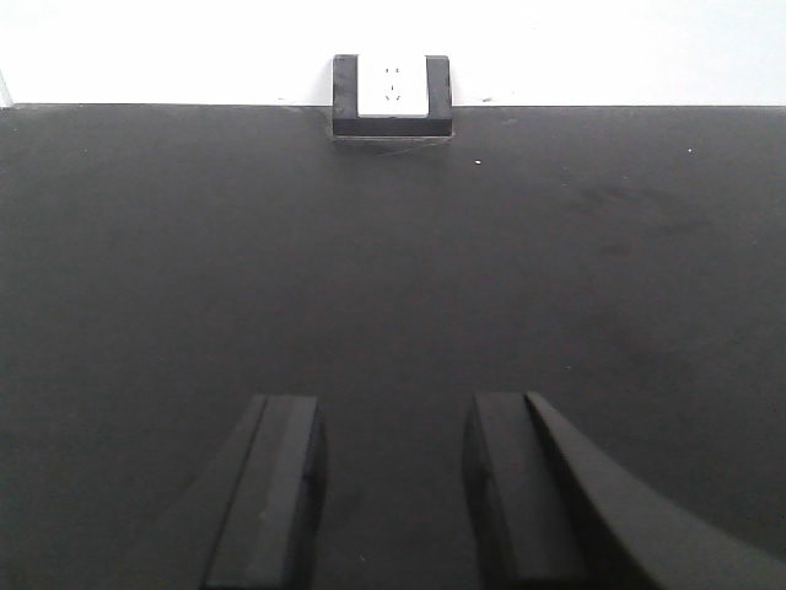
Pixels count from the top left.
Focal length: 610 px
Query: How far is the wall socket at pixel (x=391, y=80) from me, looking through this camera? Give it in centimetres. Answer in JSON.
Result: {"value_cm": 73.3}
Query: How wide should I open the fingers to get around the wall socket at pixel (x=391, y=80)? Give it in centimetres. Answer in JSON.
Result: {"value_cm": 8.4}
